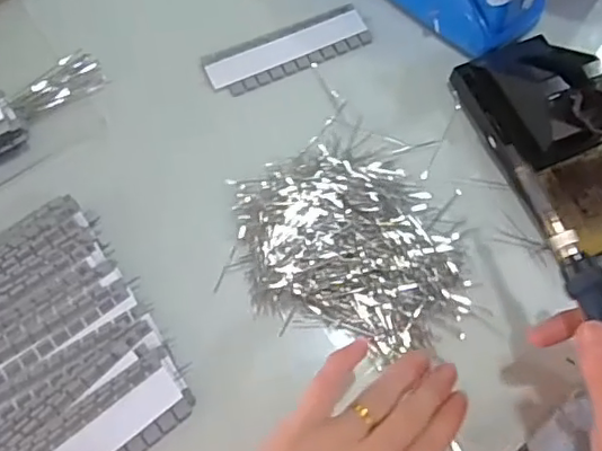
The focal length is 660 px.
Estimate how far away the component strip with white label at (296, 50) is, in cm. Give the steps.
Edges: (208, 80), (366, 24)
True size ≈ 12.6 cm
Apparent size = sqrt((366 - 208)^2 + (80 - 24)^2) = 168 px
Distance from the camera = focal length * true size / apparent size = 660 * 12.6 / 168 = 49.5 cm
